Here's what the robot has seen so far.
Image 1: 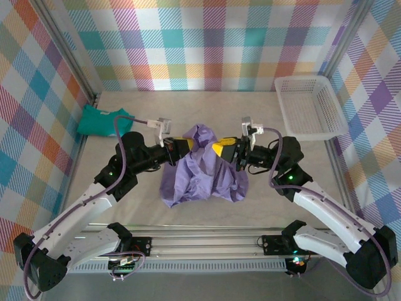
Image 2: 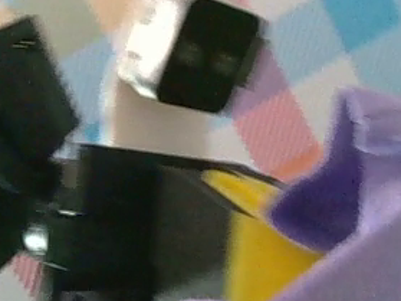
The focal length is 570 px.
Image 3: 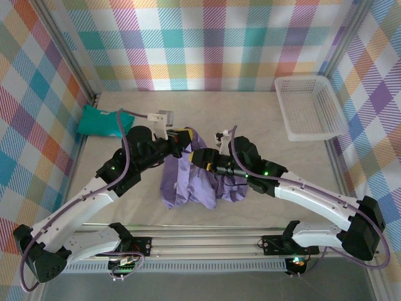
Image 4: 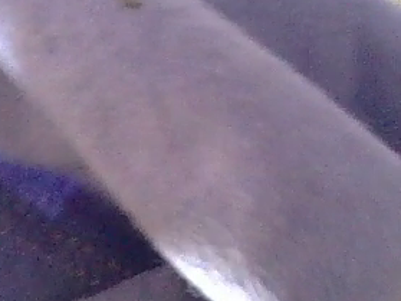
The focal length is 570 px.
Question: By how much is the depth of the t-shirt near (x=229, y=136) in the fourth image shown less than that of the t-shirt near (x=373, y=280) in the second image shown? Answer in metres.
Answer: 0.027 meters

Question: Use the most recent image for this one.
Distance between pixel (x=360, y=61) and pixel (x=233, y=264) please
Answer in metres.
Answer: Around 0.045 meters

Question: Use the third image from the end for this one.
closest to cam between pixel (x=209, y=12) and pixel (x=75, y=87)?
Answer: Pixel (x=209, y=12)

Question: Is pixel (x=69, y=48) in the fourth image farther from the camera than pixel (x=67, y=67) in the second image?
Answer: No

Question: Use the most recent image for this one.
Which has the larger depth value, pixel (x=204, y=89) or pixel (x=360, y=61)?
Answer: Pixel (x=360, y=61)

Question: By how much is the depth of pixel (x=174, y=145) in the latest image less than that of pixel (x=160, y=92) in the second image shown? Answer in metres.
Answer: 0.134 meters

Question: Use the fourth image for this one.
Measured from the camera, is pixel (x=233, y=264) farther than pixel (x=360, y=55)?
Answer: No

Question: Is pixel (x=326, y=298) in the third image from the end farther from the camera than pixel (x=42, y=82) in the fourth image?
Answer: Yes

